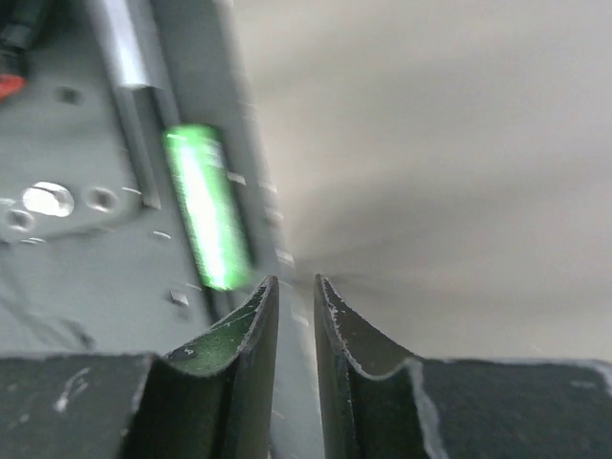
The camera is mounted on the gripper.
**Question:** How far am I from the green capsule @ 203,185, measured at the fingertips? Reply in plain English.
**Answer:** The gap between the jaw tips and the green capsule @ 203,185 is about 5.4cm.

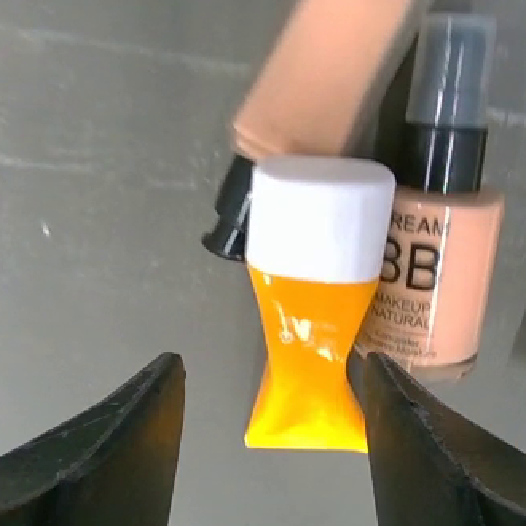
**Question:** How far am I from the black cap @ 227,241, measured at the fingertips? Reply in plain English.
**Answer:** The gap between the jaw tips and the black cap @ 227,241 is about 4.5cm.

